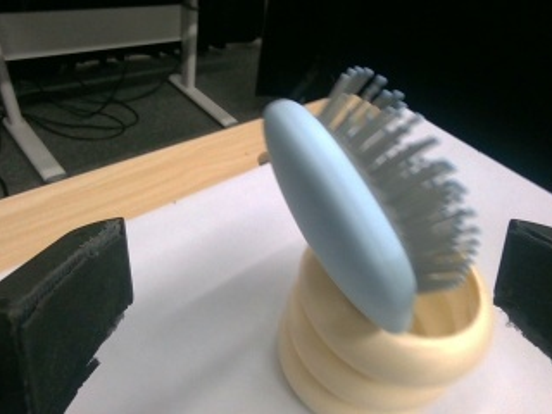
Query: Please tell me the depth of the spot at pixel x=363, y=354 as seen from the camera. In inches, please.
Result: 6.6 in
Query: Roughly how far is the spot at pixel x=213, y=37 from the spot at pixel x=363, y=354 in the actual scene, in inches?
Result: 90.2 in
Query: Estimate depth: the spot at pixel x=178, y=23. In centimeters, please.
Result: 160.5 cm
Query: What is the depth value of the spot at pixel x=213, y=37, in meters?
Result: 2.163 m
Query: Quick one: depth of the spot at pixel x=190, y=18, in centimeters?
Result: 156.2 cm
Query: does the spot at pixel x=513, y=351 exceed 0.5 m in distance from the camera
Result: no
